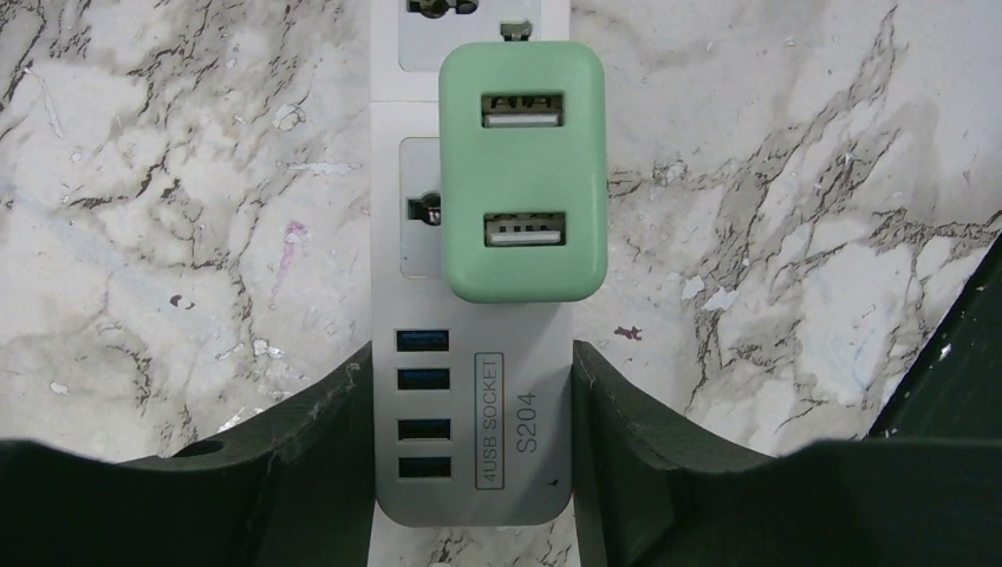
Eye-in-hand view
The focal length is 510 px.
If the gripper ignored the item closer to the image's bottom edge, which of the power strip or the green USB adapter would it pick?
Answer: the green USB adapter
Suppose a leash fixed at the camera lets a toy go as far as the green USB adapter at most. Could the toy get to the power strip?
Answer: no
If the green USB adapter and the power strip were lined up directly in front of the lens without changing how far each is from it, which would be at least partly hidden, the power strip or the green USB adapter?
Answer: the power strip
